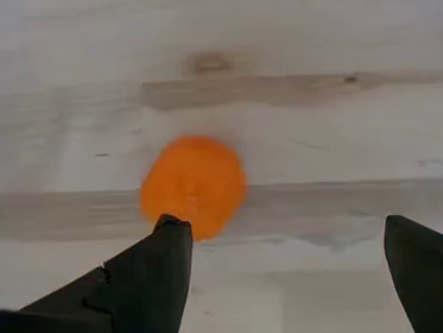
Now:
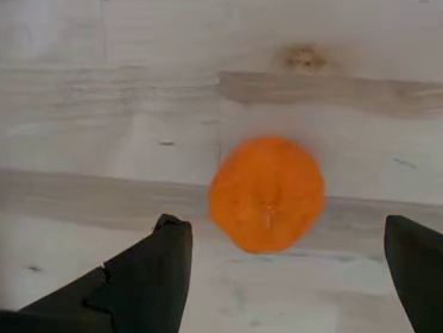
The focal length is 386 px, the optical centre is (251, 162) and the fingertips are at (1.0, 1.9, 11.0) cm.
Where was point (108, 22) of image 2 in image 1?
[31, 49]
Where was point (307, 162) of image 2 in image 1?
[227, 156]
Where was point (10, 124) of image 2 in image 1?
out of view
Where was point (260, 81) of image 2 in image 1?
[175, 89]
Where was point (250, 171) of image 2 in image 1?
[176, 171]
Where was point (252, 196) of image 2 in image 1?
[179, 194]
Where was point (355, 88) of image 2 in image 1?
[261, 86]
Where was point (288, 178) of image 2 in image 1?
[211, 173]
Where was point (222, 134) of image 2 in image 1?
[149, 141]
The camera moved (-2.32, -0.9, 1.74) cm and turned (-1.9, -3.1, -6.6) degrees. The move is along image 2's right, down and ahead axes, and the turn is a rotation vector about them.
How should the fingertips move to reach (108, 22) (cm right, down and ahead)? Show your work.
Same point in image 1: (31, 49)
Lens distortion: small
With the camera's turn undone = (31, 49) rotated by (1.9, 3.1, 6.6) degrees = (70, 15)
Disparity in x = 70 − 108 = -38 px
Pixels from centre = 70 − 251 = -181 px
Depth = (focal length × move right − pixels from centre × move ahead) / disparity = (386 × (-2.32) − (-181) × 1.74) / (-38) = (-895.52 − (-314.94)) / (-38) = -580.58 / (-38) = 15.3 cm
Right of the camera = (x − centre x) × depth / focal length = (108 − 251) × 15.3 / 386 = -5.7 cm
Down from the camera = (y − centre y) × depth / focal length = (22 − 162) × 15.3 / 386 = -5.5 cm
Offset = (right, down, depth) − fingertips = (-5.7, -5.5, 15.3) − (1.0, 1.9, 11.0) = (-6.7, -7.4, 4.3) cm
Between the fingers? no
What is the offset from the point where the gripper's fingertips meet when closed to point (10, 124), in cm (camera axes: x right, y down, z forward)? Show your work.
Same point in image 1: out of view, so can't triangulate
Depth by eye ≈ 17.6 cm
Right of the camera = (x − centre x) × depth / focal length = (10 − 251) × 17.6 / 386 = -11.0 cm
Down from the camera = (y − centre y) × depth / focal length = (124 − 162) × 17.6 / 386 = -1.7 cm
Offset = (right, down, depth) − fingertips = (-11.0, -1.7, 17.6) − (1.0, 1.9, 11.0) = (-12.0, -3.6, 6.6) cm
Between the fingers? no
